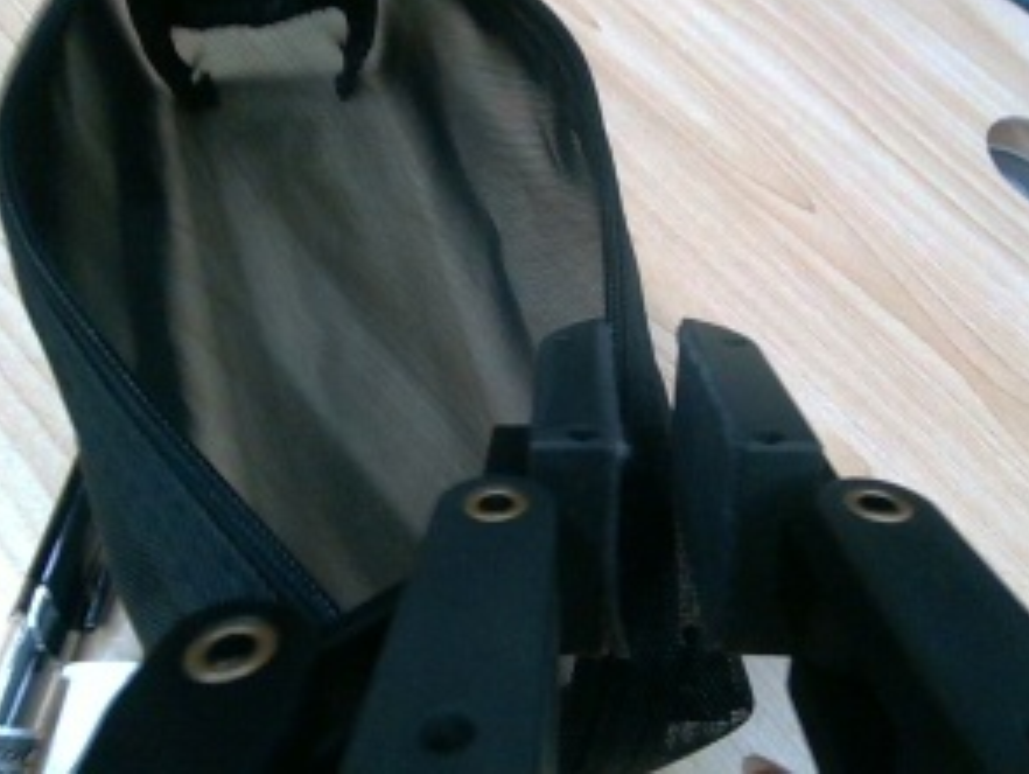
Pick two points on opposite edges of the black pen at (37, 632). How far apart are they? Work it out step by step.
True size ≈ 1.1 cm
Edge pixels: (10, 621), (72, 647)
Size in the image = sqrt((72 - 10)^2 + (647 - 621)^2) = 67 px
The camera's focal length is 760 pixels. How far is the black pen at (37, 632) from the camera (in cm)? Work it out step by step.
Distance = focal length * true size / size in the image = 760 * 1.1 / 67 = 12.5 cm
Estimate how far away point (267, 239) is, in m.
0.190
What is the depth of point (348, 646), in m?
0.064
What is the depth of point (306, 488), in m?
0.164
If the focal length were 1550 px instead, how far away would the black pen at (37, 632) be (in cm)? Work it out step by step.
Distance = focal length * true size / size in the image = 1550 * 1.1 / 67 = 25.4 cm
